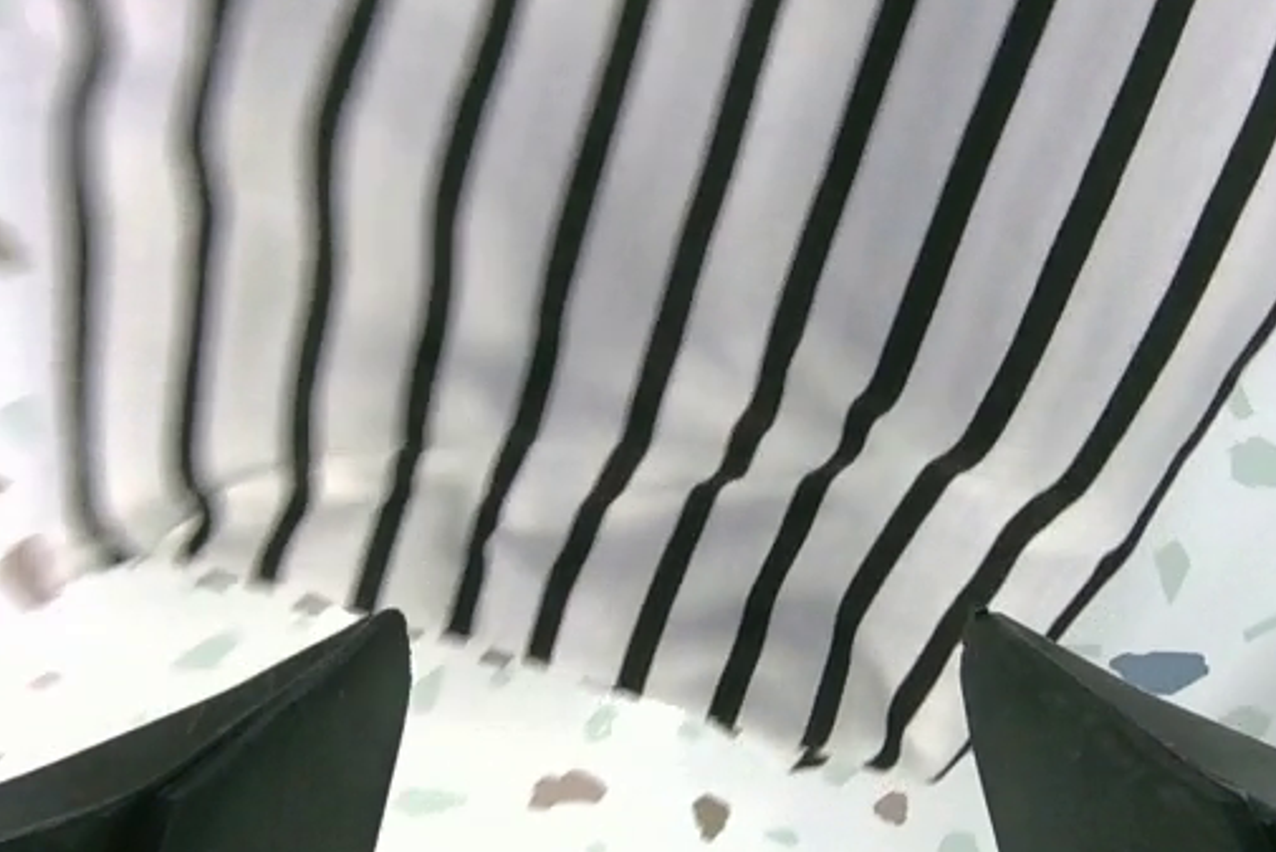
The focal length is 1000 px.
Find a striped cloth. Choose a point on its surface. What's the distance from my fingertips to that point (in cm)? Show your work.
Where the fingertips would meet: pixel (683, 638), depth ~ 14.9 cm
Striped cloth: pixel (691, 299), depth ~ 17.5 cm
Ahead = object depth - fingertip depth = 17.5 - 14.9 = 2.6 cm
Right of the fingertips ~ 0.1 cm
Down from the fingertips ~ -5.6 cm
Distance = sqrt(ahead**2 + right**2 + down**2) = sqrt(2.6**2 + 0.1**2 + (-5.6)**2) = 6.2 cm
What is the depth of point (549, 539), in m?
0.20
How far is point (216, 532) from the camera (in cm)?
20.6
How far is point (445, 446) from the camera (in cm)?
18.9
